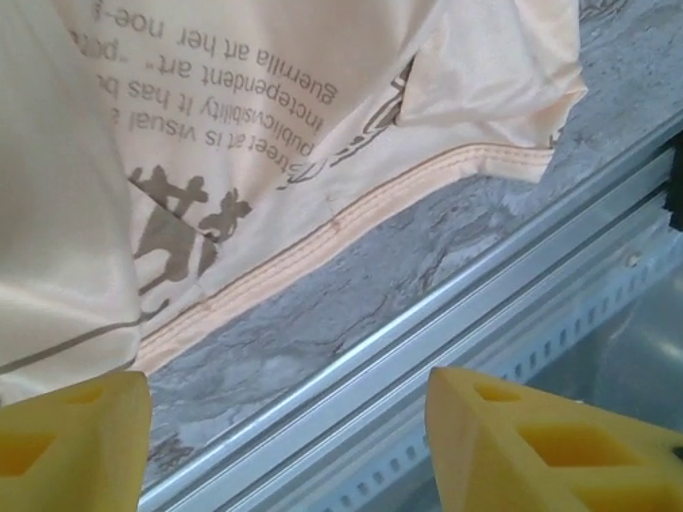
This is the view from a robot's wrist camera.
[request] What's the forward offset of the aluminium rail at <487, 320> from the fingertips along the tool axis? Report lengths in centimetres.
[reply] The aluminium rail at <487, 320> is 13.9 cm ahead.
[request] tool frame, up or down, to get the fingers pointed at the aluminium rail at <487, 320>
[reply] Move down.
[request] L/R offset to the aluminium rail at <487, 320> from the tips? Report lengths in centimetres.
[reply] Close to 9.9 cm right.
